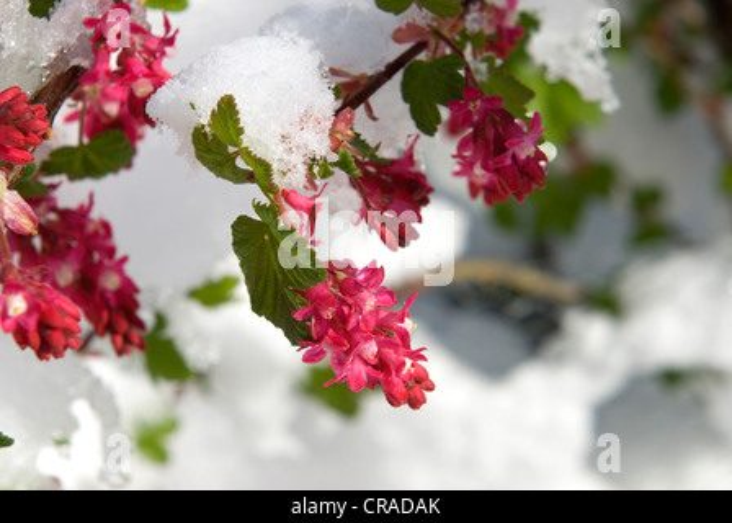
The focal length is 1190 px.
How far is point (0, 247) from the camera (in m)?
0.347
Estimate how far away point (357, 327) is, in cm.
34.6
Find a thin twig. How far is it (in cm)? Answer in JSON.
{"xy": [383, 77], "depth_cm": 39.1}
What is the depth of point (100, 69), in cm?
37.2
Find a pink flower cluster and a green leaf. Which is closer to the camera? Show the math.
Pink flower cluster: pixel (84, 270), depth ≈ 40.1 cm
Green leaf: pixel (275, 270), depth ≈ 34.9 cm
Comparison: 34.9 < 40.1
Closer to the camera: green leaf
